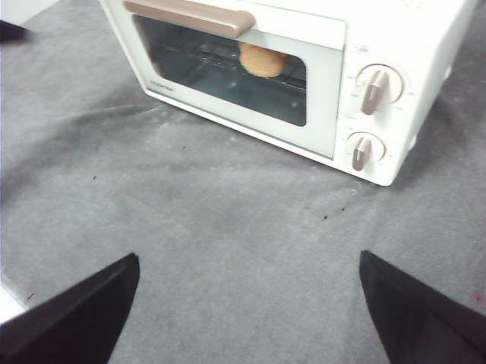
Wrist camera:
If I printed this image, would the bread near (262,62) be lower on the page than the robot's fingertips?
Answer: no
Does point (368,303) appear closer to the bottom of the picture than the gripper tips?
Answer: yes
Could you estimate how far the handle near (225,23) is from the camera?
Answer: 287 millimeters
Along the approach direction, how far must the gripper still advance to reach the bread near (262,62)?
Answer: 271 millimeters
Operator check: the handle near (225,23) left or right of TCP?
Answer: left
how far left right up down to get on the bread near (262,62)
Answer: 13 millimeters right / 58 millimeters up
